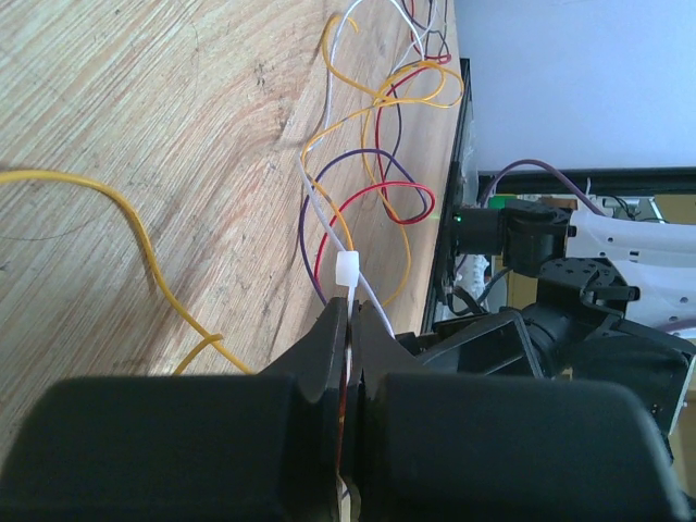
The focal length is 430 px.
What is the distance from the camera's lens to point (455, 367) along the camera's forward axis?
227mm

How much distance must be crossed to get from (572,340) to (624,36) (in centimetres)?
55.0

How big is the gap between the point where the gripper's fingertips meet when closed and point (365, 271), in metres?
0.148

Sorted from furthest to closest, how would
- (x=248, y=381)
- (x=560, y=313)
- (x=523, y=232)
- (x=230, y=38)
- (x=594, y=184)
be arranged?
(x=594, y=184), (x=523, y=232), (x=560, y=313), (x=230, y=38), (x=248, y=381)

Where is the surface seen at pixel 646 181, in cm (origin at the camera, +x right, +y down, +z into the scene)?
(59.0, -16.1, 83.3)

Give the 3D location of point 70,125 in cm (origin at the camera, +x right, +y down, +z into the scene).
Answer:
(-6.6, -3.2, 9.9)

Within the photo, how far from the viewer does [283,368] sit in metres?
0.084

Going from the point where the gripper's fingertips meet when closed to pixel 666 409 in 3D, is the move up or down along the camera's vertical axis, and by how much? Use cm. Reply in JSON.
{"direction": "down", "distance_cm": 7.5}

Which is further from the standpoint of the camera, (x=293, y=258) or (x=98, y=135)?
(x=293, y=258)

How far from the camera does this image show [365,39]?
0.271m

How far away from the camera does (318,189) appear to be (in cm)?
22.0

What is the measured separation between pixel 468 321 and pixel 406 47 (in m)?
0.237

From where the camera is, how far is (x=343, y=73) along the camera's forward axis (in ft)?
0.794

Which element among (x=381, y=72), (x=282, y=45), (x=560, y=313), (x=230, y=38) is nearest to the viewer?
(x=230, y=38)

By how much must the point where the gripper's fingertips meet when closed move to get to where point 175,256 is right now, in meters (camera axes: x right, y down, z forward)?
(-0.048, -0.020, -0.017)

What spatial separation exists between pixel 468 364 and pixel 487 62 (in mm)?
628

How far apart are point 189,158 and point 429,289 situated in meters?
0.396

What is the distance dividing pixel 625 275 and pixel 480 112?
508 millimetres

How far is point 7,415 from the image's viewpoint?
9.0cm

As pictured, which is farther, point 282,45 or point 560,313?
point 560,313

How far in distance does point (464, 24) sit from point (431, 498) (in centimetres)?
75.1

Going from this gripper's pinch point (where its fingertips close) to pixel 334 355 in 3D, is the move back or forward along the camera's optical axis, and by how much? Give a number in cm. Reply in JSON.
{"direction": "back", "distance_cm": 5.7}

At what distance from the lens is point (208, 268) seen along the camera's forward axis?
5.79 inches

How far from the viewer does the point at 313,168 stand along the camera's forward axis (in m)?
0.216

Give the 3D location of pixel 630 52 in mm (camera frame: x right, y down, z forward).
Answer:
(428, -319, 640)

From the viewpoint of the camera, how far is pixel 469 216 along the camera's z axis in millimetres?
555

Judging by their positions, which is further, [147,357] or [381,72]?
[381,72]
